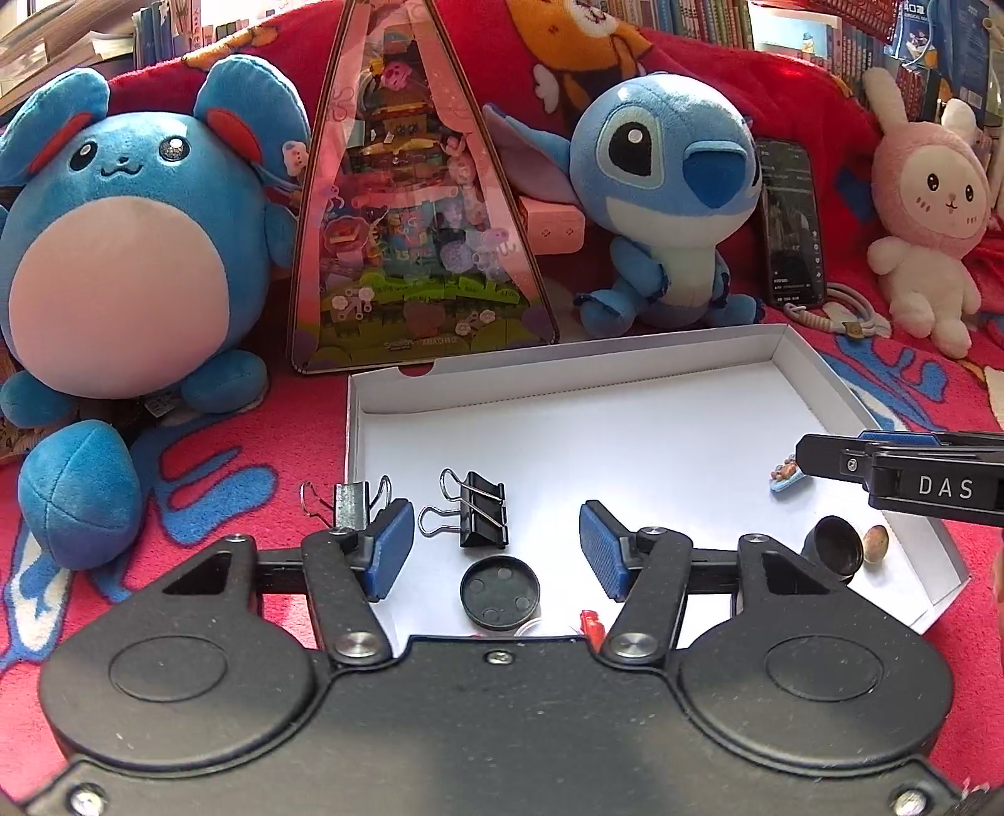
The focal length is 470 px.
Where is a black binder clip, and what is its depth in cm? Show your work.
Pixel: (482, 499)
Edges: (460, 541), (479, 475)
Apparent size = sqrt((479 - 460)^2 + (541 - 475)^2) = 69 px
Actual size ≈ 3.2 cm
Depth = focal length * actual size / apparent size = 470 * 3.2 / 69 = 21.8 cm
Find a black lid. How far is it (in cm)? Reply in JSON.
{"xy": [500, 587], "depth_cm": 18.6}
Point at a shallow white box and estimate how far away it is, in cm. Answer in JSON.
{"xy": [671, 429], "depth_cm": 26.1}
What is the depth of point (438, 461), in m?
0.241
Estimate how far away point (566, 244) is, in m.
0.305
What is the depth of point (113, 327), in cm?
18.7
